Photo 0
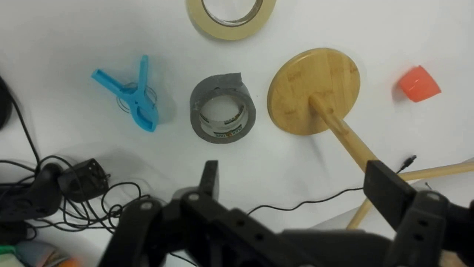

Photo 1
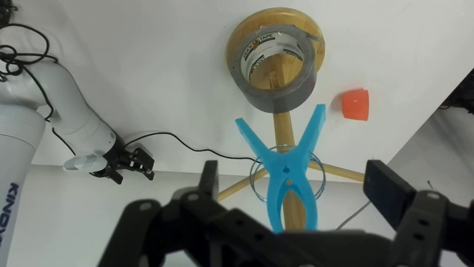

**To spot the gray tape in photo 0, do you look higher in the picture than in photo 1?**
no

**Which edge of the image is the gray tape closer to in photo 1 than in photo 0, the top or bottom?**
top

